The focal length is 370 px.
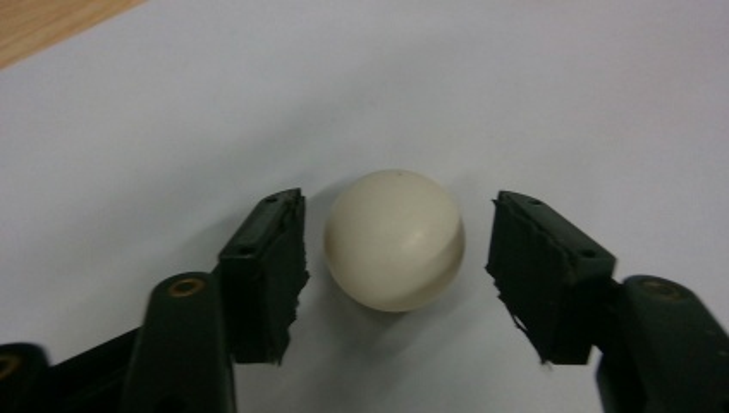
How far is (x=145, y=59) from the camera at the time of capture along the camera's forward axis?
144mm

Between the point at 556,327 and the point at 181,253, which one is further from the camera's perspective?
the point at 181,253

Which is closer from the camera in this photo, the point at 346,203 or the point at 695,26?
the point at 346,203

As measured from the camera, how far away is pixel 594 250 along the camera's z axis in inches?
2.73

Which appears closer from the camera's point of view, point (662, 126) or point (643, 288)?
point (643, 288)

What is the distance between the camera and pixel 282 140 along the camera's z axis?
136 millimetres

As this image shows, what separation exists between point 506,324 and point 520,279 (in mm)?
45

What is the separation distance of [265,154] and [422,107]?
61 millimetres

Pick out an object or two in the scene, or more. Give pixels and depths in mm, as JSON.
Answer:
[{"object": "cream-white ball", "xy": [396, 240], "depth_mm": 94}]

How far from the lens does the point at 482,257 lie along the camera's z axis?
128 millimetres

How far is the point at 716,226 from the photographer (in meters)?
0.135

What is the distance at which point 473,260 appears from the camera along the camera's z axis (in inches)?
5.01

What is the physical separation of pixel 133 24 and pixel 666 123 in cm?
21.6

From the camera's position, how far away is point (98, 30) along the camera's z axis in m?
0.147

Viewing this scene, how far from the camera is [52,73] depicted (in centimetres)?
14.0

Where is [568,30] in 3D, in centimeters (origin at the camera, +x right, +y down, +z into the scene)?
(8.7, -7.5, 15.8)

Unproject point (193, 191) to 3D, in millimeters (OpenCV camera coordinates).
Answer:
(-59, -5, 129)

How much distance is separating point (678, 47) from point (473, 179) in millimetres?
113
